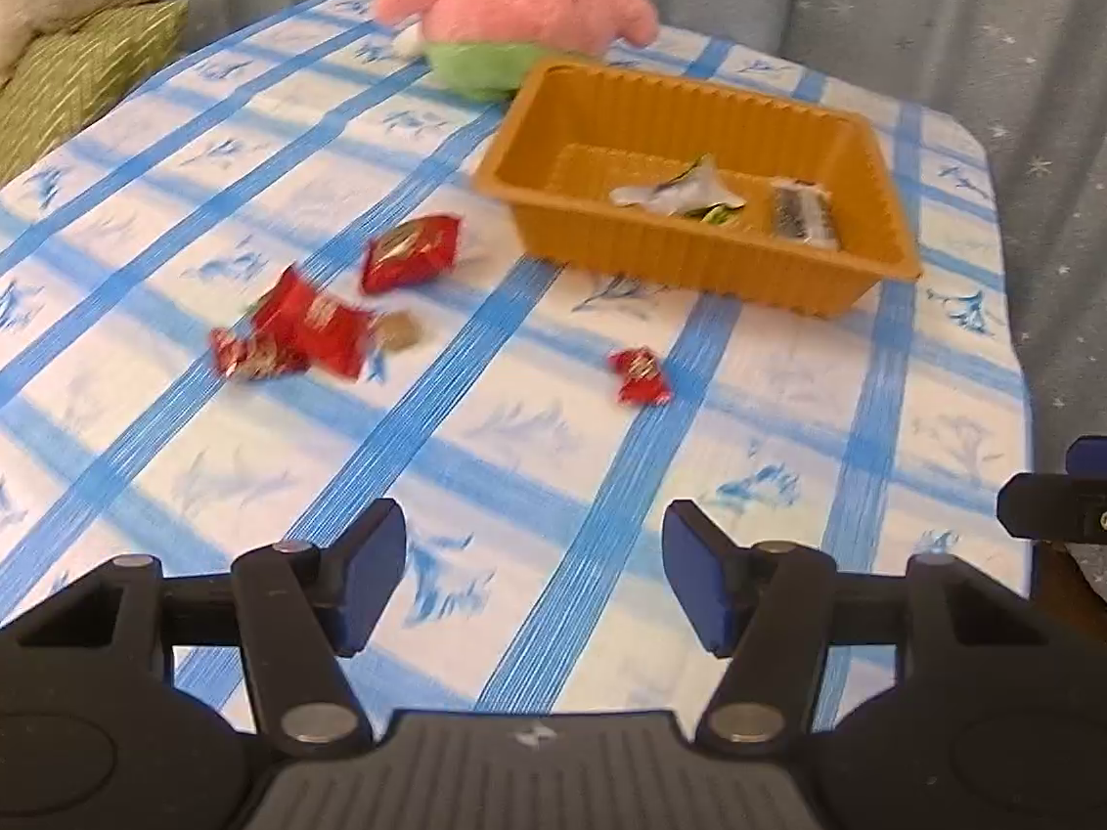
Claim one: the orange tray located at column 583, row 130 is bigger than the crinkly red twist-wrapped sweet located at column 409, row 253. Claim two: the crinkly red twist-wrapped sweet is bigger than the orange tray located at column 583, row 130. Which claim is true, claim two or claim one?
claim one
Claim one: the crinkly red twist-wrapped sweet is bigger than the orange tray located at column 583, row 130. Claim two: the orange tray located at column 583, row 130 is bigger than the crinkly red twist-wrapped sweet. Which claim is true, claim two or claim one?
claim two
